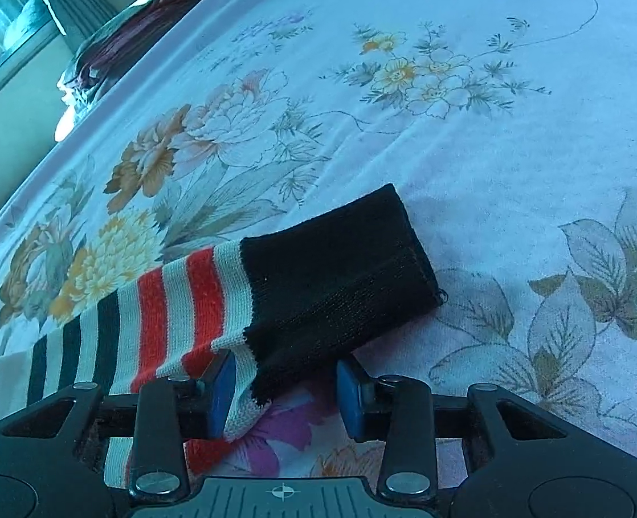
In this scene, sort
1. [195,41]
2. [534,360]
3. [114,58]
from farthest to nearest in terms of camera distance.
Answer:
[114,58], [195,41], [534,360]

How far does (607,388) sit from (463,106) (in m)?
0.16

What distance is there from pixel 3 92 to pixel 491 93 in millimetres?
1956

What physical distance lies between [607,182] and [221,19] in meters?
0.46

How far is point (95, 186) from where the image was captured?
357 millimetres

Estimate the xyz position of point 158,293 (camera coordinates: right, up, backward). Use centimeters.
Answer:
(-8.7, -1.9, -22.0)

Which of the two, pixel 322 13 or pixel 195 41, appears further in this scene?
pixel 195 41

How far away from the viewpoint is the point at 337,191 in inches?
8.41

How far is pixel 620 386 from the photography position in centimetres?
11.0

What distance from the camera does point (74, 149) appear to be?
443 millimetres

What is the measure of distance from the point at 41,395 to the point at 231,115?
0.24 metres

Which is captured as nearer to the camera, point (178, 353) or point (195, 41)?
point (178, 353)

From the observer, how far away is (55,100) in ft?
5.02

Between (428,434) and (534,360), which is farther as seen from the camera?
(534,360)

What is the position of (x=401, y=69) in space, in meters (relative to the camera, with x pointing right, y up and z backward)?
(0.055, 0.121, -0.251)

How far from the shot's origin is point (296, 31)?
0.35 m

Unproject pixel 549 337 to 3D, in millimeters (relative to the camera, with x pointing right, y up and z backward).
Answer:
(81, -27, -131)

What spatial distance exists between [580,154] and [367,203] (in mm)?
103

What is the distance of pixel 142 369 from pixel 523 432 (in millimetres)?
181

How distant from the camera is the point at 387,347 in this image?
0.511 feet

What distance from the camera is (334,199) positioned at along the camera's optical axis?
8.32 inches

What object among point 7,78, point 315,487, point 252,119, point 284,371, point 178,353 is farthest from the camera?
point 7,78

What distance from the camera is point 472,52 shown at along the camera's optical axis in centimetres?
23.2
